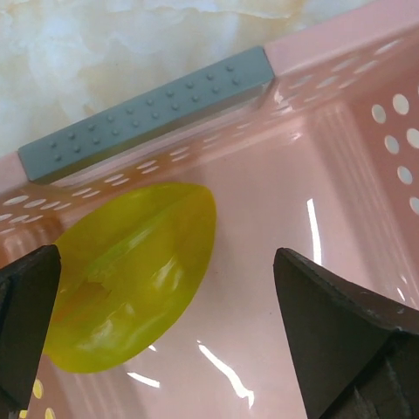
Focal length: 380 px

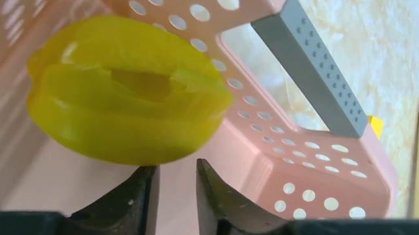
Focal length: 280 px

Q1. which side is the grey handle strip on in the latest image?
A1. right

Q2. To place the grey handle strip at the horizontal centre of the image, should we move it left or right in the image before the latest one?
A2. right

